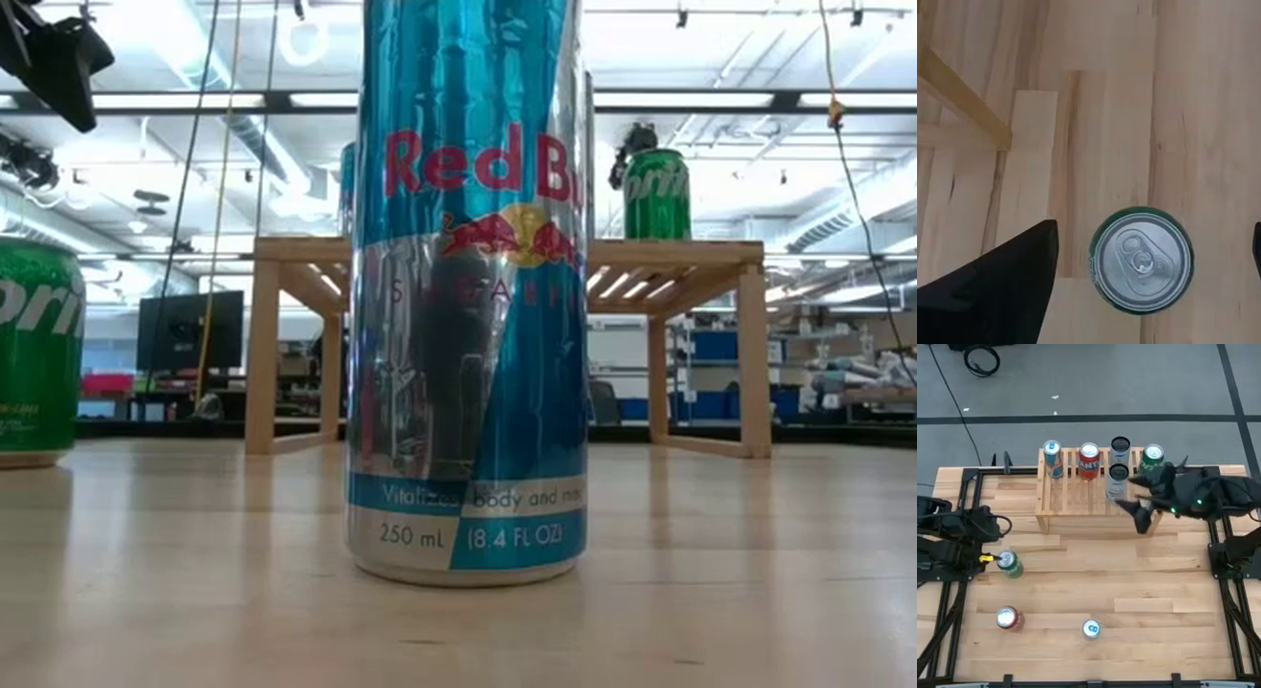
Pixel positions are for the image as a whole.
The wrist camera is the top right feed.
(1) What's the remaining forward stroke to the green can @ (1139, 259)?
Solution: around 72 mm
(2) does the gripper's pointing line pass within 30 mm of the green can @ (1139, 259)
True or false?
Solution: false
